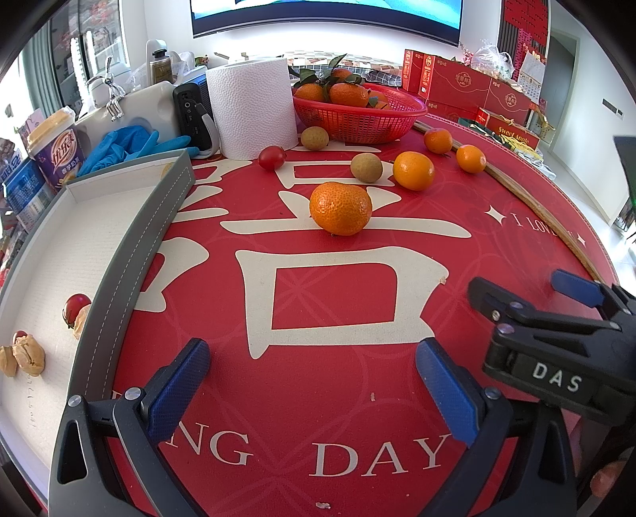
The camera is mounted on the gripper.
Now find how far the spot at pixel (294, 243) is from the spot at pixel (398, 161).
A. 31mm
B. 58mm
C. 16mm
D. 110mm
D. 110mm
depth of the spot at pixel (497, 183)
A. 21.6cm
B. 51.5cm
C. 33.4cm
A. 21.6cm
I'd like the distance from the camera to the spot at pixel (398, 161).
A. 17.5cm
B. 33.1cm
A. 17.5cm
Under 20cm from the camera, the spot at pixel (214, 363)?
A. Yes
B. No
A. Yes
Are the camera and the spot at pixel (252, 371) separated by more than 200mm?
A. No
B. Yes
A. No
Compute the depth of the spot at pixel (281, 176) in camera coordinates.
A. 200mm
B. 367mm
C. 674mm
A. 200mm
